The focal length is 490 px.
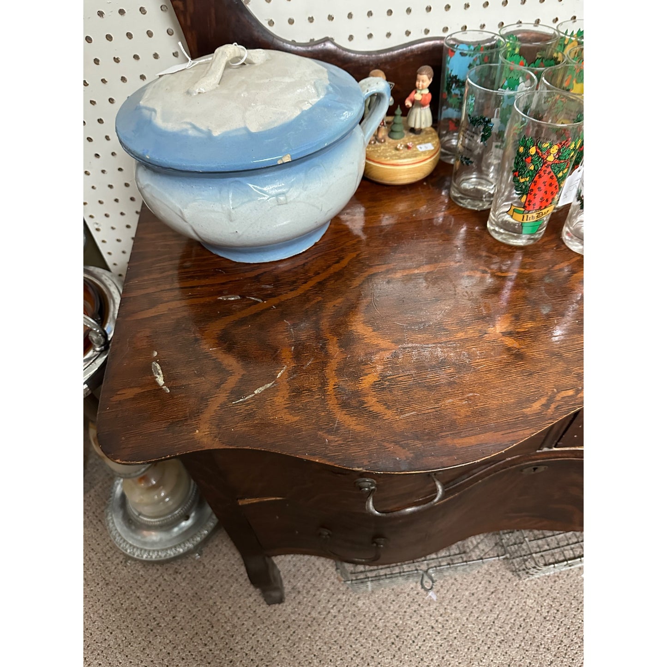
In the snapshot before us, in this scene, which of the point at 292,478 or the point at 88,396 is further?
the point at 88,396

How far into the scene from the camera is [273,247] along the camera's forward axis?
0.66 meters

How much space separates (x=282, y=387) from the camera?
54cm

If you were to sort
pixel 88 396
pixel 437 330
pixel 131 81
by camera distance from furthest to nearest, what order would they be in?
pixel 88 396 → pixel 131 81 → pixel 437 330

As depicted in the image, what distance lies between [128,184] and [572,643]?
1.32 meters

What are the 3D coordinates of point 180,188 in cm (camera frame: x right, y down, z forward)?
(-17, -17, 55)

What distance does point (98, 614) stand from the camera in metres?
1.08

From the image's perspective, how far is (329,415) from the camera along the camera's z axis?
1.69 feet

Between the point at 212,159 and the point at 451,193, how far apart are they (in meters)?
0.40

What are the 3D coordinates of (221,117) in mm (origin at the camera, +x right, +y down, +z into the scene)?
(-122, -235, 530)

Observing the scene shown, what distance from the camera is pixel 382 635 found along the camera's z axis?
3.44 ft

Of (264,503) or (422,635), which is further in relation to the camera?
(422,635)

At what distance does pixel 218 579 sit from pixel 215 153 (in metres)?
0.99

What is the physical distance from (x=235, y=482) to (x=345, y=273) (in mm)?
328

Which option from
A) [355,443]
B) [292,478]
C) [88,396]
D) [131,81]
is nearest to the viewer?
[355,443]

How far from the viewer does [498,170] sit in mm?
745

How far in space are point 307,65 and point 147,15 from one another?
0.34 m

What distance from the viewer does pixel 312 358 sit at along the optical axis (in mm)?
564

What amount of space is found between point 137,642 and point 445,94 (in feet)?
4.08

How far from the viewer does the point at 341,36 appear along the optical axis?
0.79m

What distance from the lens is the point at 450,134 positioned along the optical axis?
2.76ft

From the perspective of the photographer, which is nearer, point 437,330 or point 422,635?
point 437,330

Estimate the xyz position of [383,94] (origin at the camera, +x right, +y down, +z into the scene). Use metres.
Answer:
(0.07, -0.32, 0.66)
